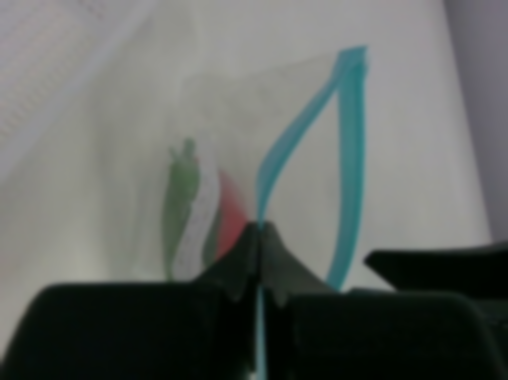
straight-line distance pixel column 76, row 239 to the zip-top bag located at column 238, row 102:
23.5 cm.
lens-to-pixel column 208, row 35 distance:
38.3 cm.
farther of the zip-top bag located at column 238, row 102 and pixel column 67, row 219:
The zip-top bag located at column 238, row 102.
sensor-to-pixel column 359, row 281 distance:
42.0 cm.
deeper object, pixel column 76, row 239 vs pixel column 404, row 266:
Pixel column 76, row 239.
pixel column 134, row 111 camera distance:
32.9 cm.
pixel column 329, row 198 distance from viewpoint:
42.1 cm.
